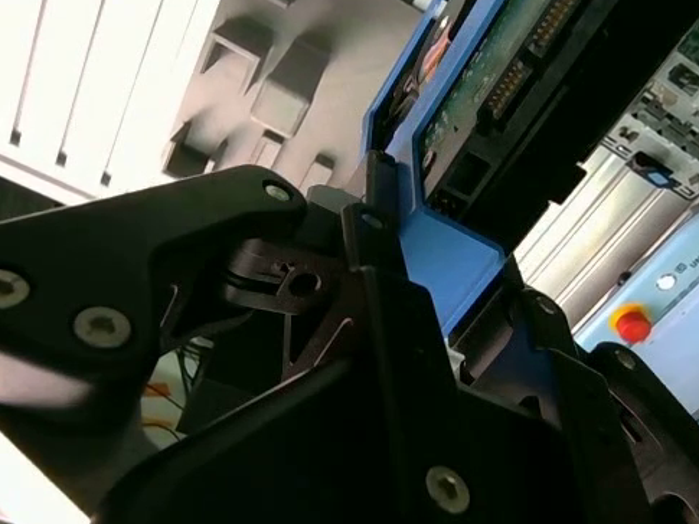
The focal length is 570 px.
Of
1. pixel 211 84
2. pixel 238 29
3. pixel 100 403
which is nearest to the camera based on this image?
pixel 100 403

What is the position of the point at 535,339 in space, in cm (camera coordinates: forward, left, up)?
(11.4, -3.8, -1.6)

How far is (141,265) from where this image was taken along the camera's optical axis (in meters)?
0.083

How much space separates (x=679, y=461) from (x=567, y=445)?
3.1 cm

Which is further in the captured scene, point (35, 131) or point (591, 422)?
point (35, 131)

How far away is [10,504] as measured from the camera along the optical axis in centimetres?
7.2

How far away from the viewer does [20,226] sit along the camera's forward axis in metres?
0.080

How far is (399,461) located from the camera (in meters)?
0.068

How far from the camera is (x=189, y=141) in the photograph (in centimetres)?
49.3

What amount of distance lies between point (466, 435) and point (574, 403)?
2.8 cm

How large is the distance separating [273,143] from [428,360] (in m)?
0.414

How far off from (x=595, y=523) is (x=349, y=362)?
4.0 centimetres

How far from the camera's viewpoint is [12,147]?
0.517m

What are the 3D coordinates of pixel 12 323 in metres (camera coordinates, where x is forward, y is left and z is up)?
(0.067, 0.038, -0.007)

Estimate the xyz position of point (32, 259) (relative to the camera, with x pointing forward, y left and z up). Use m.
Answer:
(0.076, 0.041, 0.000)

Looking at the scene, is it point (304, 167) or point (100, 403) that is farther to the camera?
point (304, 167)

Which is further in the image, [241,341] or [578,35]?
[241,341]

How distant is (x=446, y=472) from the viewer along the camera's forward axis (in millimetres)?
69

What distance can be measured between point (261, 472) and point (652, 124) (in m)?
0.343

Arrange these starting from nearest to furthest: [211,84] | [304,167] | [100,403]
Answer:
[100,403] → [211,84] → [304,167]

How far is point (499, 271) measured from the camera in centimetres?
13.7

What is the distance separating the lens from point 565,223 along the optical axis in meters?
0.519

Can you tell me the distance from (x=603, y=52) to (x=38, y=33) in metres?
0.481
